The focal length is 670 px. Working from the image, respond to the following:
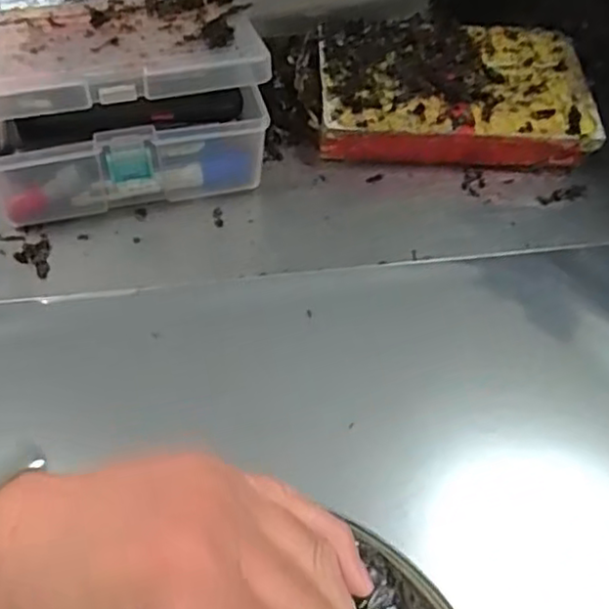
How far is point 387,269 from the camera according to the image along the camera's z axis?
431mm

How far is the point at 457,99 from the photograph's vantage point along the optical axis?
469 millimetres

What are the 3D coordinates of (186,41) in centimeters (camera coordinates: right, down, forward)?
(-7.2, -15.9, 40.4)

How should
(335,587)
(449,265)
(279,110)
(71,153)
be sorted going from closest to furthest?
(335,587)
(71,153)
(449,265)
(279,110)

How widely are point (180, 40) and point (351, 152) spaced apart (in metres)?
0.142

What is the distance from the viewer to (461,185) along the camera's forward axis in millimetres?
477

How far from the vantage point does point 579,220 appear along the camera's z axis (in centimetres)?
46.2

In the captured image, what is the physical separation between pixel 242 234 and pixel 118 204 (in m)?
0.087

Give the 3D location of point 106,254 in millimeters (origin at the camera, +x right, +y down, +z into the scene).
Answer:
(-130, -33, 433)

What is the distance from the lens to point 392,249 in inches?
17.33

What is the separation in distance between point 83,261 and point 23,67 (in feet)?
0.398

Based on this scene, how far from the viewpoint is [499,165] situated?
0.481 metres

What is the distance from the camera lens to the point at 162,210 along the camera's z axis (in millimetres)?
455

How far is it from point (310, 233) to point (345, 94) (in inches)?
4.14

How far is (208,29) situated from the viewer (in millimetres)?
405

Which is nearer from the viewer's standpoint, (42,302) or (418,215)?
(42,302)

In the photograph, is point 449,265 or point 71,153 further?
point 449,265

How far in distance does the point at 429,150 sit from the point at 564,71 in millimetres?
114

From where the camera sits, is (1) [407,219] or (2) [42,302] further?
(1) [407,219]

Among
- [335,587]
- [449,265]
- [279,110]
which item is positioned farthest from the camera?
[279,110]

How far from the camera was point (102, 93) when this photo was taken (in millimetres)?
374

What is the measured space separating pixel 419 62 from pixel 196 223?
19.8cm

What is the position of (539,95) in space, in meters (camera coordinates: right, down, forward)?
(0.160, -0.144, 0.475)
